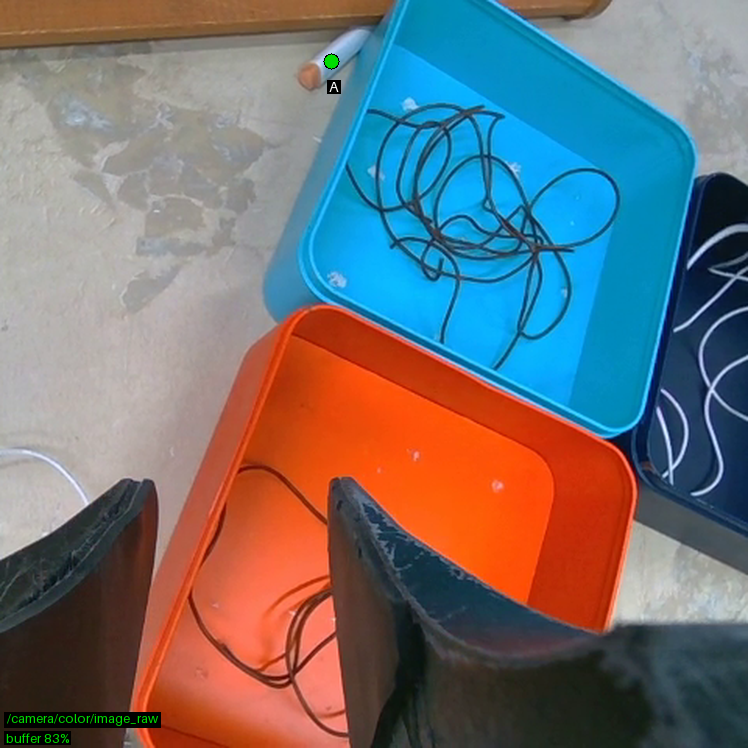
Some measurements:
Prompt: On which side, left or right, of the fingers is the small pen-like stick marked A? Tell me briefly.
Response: Right, that's it.

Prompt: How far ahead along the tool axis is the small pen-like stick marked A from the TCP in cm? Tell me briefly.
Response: Around 28 cm forward.

